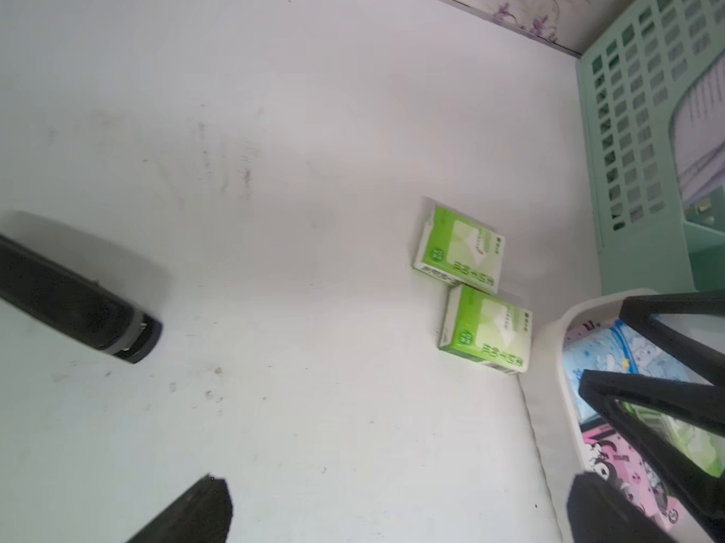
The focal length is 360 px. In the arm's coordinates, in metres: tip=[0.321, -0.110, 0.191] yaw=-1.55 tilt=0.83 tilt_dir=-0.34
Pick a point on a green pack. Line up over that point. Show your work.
Green pack: pixel (485, 335)
Going straight down, the gripper lands at: (310, 436)
Gap right in the picture ≈ 0.132 m
Gap up in the picture ≈ 0.071 m
Picture right, in the arm's axes = (cos(yaw), sin(yaw)) = (cos(-1.55), sin(-1.55)) = (0.021, -1.000)
Picture up, in the arm's axes = (-sin(yaw), cos(yaw)) = (1.000, 0.021)
Move = gap right × picture right + gap up × picture up = 0.132 × (0.021, -1.000) + 0.071 × (1.000, 0.021) = (0.074, -0.131) m
Target = tip + move = (0.321, -0.110) + (0.074, -0.131) = (0.395, -0.241) m
Distance to move = √(0.074² + (-0.131)²) = 0.150 m
Lined up to begin with (within 0.02 m)? 0.150 ≥ 0.02, so no
